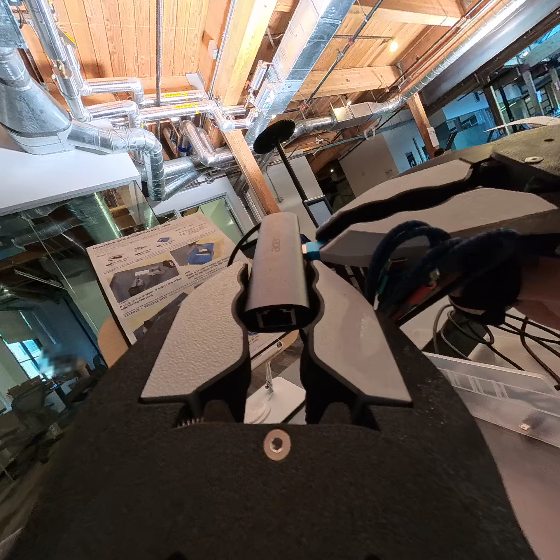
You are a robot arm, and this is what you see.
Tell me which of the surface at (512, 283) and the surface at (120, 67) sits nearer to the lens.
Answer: The surface at (512, 283)
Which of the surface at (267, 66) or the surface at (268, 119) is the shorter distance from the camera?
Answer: The surface at (267, 66)
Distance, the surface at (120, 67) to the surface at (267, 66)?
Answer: 153 cm
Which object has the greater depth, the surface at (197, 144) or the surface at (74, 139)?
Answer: The surface at (197, 144)
